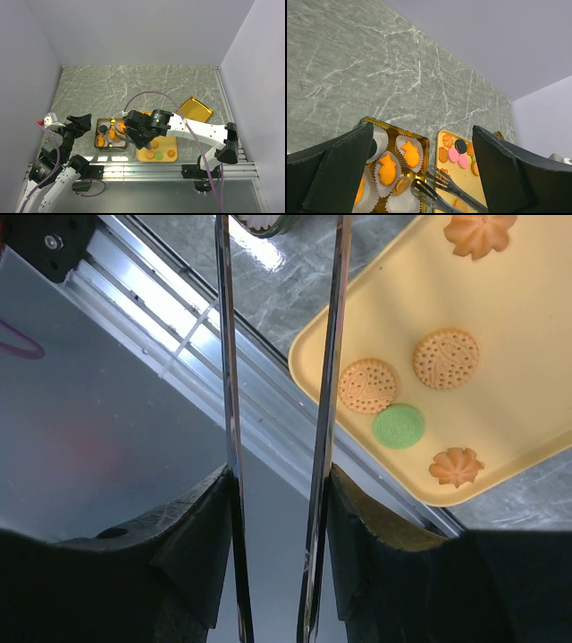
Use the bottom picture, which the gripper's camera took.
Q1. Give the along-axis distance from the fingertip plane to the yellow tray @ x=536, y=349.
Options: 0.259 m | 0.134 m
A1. 0.134 m

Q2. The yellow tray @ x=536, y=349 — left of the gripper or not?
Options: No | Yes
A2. No

